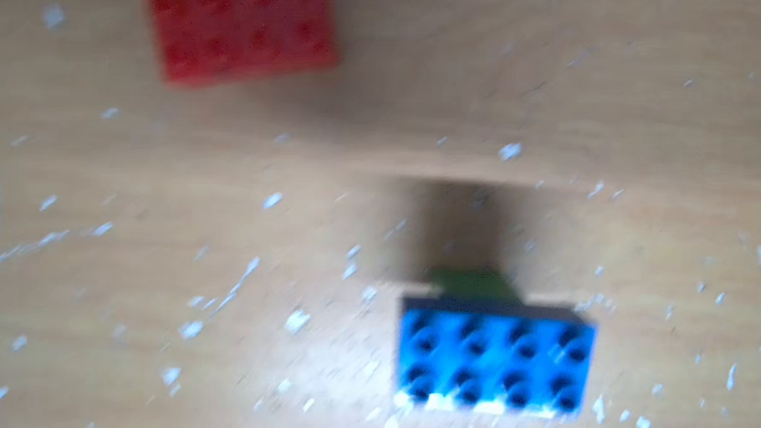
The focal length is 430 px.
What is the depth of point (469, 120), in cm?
17.2
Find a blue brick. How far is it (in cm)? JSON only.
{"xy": [492, 357], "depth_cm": 13.4}
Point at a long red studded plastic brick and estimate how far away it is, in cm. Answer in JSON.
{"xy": [242, 22], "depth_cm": 14.9}
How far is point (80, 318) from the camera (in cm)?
19.7
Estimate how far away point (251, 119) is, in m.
0.17
